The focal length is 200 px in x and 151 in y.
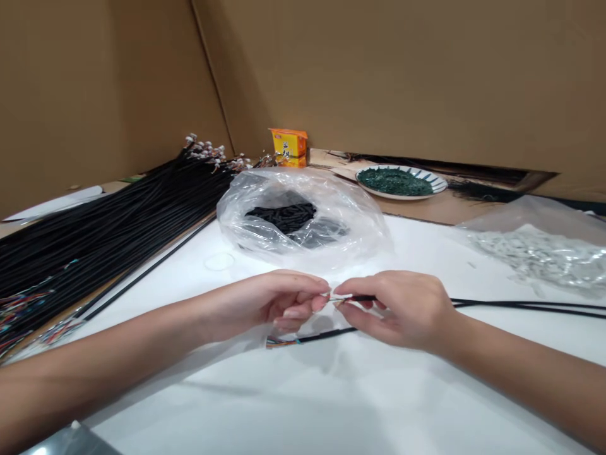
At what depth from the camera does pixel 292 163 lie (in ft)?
1.619

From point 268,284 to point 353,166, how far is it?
48.6 cm

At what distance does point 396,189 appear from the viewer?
40.9 cm

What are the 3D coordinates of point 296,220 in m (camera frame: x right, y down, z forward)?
(-0.011, -0.015, 0.334)

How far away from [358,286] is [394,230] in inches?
8.45

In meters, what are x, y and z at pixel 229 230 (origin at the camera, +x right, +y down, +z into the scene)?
(-0.094, 0.005, 0.255)

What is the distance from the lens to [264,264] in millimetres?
272

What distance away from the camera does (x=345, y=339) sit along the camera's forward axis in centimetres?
18.7

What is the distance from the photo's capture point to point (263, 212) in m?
0.345

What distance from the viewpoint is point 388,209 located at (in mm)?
369

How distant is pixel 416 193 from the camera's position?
1.300 feet

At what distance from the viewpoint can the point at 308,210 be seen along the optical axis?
34.9cm

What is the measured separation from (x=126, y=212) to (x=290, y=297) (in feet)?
1.013

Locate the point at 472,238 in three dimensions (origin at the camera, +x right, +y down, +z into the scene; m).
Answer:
(0.261, 0.023, 0.301)

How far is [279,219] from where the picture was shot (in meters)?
0.329

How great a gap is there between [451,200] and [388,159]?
0.240 meters

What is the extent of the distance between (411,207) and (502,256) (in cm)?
16.3
